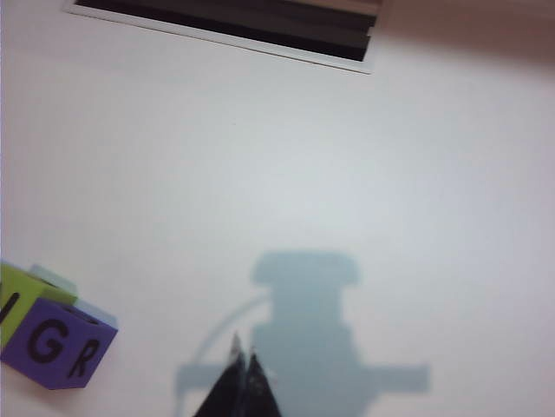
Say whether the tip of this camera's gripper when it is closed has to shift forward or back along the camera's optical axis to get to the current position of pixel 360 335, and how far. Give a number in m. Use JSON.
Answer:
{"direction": "forward", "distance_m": 0.237}

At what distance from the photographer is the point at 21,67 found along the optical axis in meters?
0.467

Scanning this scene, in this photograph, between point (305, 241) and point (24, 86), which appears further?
point (24, 86)

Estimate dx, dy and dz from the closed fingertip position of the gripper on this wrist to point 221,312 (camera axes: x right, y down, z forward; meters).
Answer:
(-0.045, 0.055, 0.251)

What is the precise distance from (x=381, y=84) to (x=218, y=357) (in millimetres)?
319

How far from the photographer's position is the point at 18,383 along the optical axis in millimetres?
333

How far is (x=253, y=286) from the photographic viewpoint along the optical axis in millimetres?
354

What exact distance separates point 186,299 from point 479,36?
42.1 centimetres

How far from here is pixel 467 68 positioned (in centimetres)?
42.9

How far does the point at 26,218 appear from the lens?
39.1 centimetres

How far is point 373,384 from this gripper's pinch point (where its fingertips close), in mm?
260

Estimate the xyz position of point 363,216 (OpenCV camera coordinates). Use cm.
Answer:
(7.7, 0.9, 37.2)

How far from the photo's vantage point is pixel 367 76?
43.3 centimetres

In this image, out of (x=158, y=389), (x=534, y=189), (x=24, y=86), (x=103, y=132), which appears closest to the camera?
(x=158, y=389)

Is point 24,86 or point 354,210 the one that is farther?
point 24,86

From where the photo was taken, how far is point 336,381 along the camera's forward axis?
32.1cm

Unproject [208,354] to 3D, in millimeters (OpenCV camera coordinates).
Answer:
(-62, 124, 334)

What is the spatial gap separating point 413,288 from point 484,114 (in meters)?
0.200

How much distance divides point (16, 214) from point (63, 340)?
0.556 ft

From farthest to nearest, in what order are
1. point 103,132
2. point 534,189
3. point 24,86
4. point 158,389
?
point 24,86 > point 103,132 > point 534,189 > point 158,389

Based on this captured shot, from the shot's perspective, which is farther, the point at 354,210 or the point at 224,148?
the point at 224,148

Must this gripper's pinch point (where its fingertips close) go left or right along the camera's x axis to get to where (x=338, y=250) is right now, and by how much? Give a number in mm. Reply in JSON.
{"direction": "right", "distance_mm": 60}

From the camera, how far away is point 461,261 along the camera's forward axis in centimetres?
35.2

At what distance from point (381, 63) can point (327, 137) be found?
0.367 ft

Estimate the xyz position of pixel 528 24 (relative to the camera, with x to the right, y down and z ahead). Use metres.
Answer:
(0.279, -0.207, 0.447)

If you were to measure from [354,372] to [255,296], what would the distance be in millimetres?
103

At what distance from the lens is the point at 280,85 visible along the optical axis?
1.428ft
